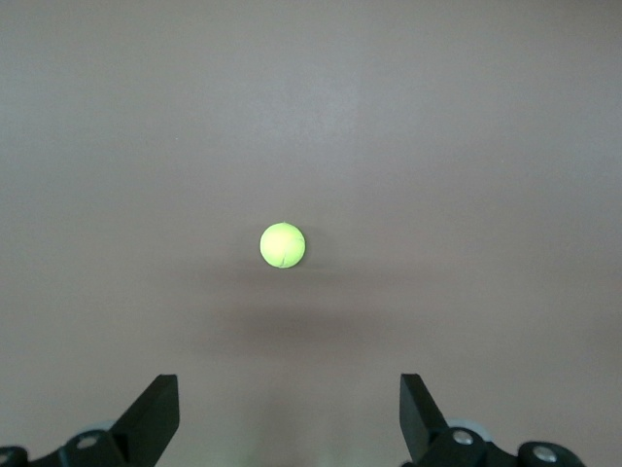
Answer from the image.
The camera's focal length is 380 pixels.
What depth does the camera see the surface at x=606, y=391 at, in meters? Maybe 0.623m.
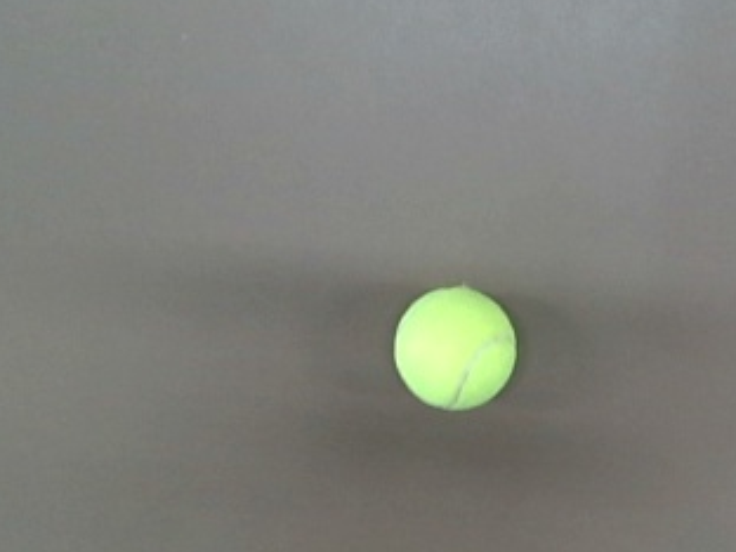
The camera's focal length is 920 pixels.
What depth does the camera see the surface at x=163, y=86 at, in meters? Maybe 0.520m.
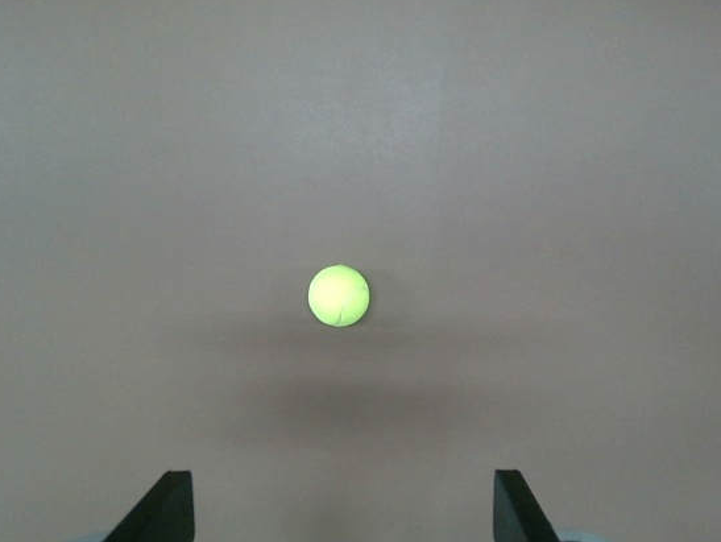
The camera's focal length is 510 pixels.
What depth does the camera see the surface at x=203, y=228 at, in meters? Maybe 0.581m.
